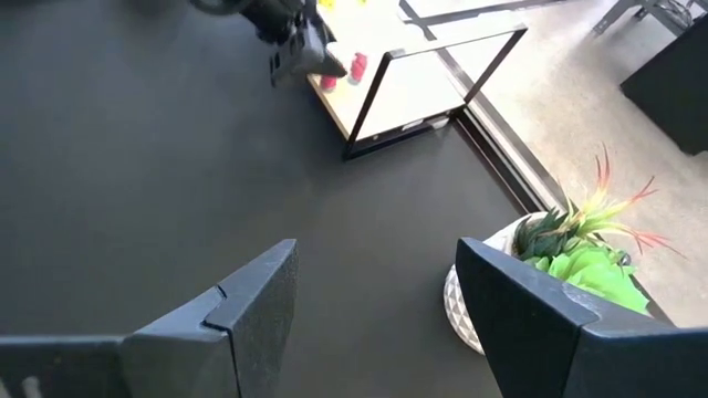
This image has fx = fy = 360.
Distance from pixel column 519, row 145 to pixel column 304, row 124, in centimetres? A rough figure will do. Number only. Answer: 164
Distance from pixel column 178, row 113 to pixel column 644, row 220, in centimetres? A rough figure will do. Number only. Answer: 217
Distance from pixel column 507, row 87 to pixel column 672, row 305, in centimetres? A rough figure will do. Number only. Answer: 132
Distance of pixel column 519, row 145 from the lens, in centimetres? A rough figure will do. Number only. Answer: 184
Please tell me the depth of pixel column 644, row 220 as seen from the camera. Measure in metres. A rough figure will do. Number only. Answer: 1.80
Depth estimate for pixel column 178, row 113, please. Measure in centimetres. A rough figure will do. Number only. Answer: 45
